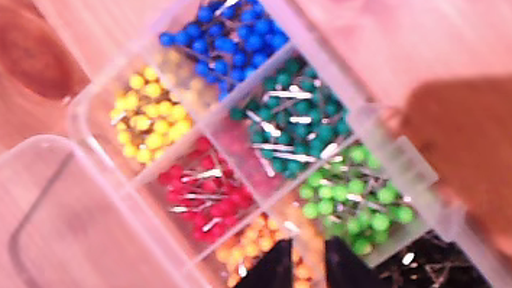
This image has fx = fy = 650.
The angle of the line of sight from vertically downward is 25 degrees.
